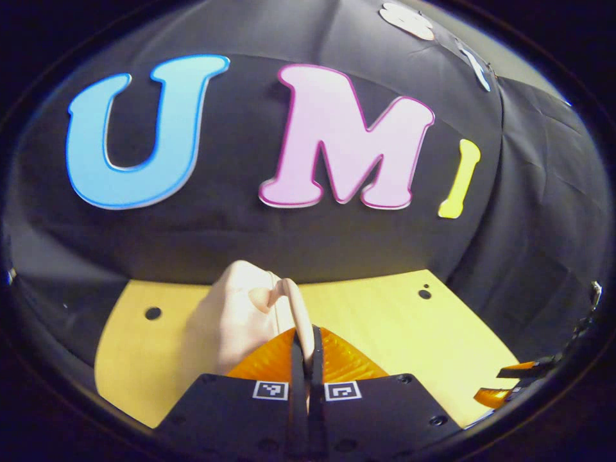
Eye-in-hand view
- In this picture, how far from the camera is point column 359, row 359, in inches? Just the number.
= 3.4
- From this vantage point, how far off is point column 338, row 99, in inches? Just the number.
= 11.0
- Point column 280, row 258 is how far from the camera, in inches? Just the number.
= 18.7
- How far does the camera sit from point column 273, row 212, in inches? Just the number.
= 15.4
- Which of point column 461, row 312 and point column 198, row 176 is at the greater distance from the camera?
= point column 461, row 312
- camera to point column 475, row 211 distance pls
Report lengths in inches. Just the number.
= 22.4
